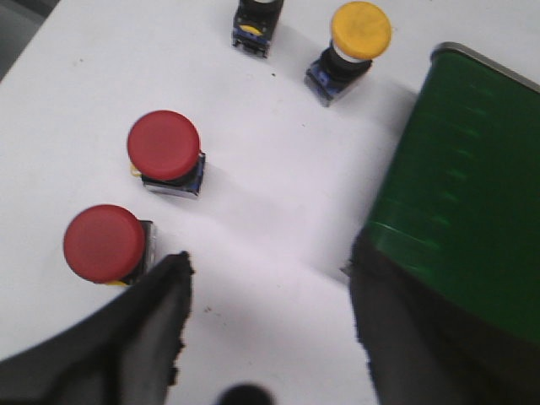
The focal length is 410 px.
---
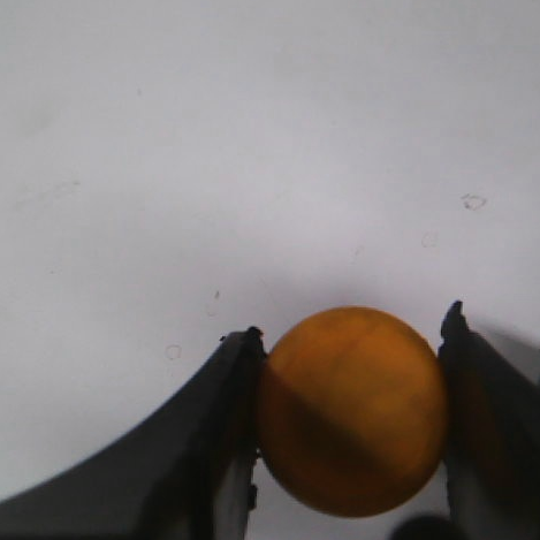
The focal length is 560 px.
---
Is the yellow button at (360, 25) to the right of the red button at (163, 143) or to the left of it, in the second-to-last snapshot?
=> right
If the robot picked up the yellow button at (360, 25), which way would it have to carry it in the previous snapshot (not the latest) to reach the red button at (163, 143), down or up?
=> down
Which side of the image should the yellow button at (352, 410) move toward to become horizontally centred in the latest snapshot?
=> left
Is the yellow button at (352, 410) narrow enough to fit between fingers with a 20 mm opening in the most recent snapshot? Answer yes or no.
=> No
